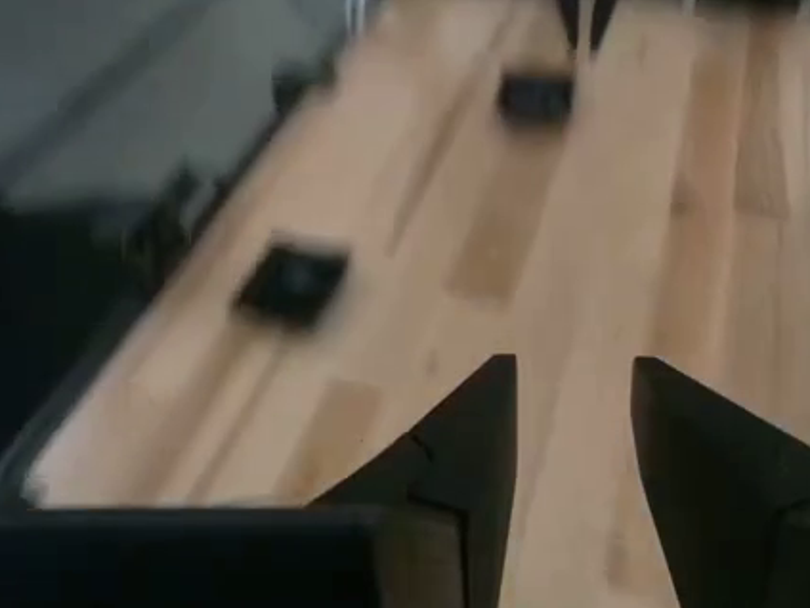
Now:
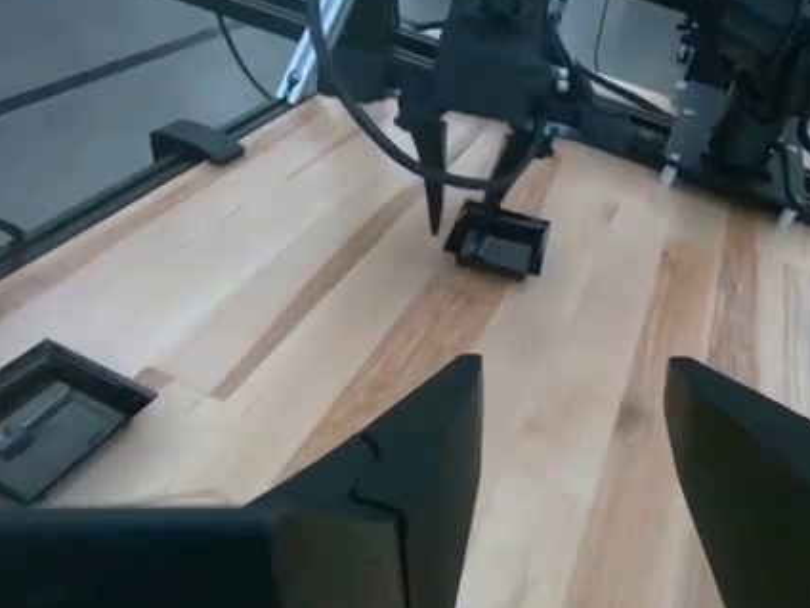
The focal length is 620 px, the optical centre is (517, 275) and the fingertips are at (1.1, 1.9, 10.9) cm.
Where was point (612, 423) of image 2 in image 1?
[667, 212]
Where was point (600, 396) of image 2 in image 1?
[652, 203]
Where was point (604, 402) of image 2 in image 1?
[657, 202]
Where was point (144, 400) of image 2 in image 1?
[343, 267]
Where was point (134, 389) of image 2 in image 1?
[334, 262]
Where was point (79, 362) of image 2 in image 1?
[297, 252]
